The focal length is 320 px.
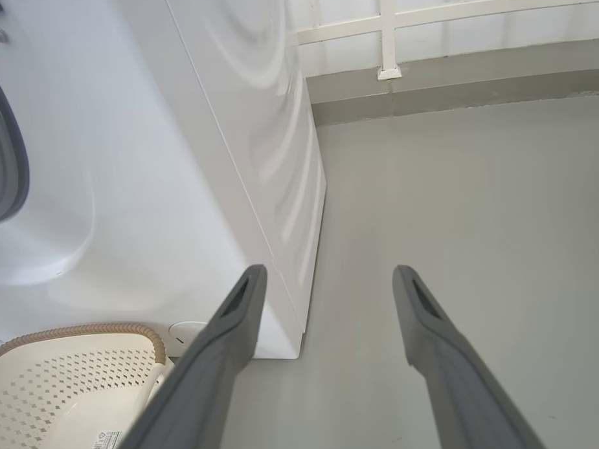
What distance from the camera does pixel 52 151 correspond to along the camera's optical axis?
0.829 feet

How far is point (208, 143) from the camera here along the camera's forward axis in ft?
0.779

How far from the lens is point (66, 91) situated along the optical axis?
0.198m

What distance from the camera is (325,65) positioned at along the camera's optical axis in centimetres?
99.2

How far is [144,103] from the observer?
0.640ft

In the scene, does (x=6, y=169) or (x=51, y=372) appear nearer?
(x=6, y=169)

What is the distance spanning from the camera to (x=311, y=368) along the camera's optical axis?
433 mm

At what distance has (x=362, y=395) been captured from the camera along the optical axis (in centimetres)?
39.1

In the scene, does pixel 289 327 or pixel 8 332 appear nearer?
pixel 289 327

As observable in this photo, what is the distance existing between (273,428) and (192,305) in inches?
7.43

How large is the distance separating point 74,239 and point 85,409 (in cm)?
31.1

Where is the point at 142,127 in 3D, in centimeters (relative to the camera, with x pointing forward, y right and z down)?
(20.7, -10.0, -6.1)

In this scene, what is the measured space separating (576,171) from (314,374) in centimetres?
62.3

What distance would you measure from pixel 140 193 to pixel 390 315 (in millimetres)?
369

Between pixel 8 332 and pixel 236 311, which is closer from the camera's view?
pixel 236 311

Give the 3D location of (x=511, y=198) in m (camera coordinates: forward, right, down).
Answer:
(0.567, 0.397, -0.047)

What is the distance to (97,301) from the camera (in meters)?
0.380
